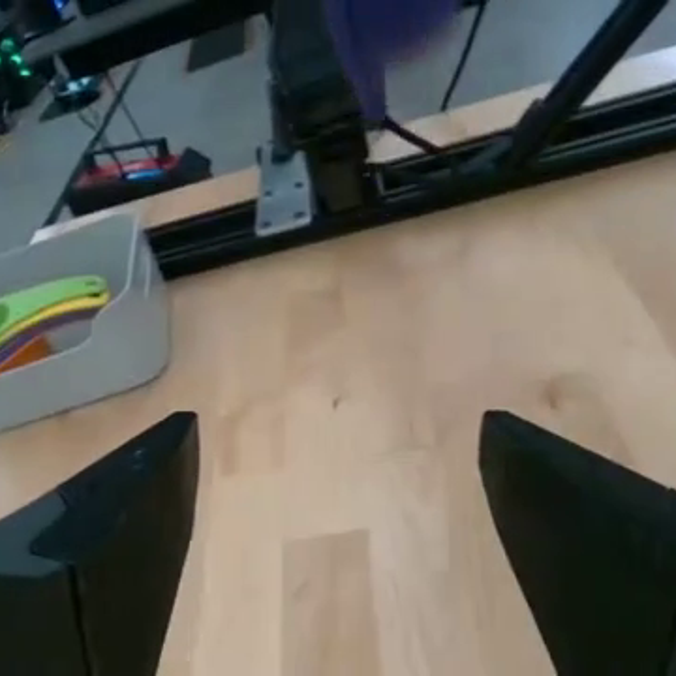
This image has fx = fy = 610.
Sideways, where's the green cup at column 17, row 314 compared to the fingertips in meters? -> 0.216 metres to the left
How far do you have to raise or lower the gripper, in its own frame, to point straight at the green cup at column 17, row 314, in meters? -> 0.082 metres down
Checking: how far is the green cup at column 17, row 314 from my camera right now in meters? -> 0.465 metres
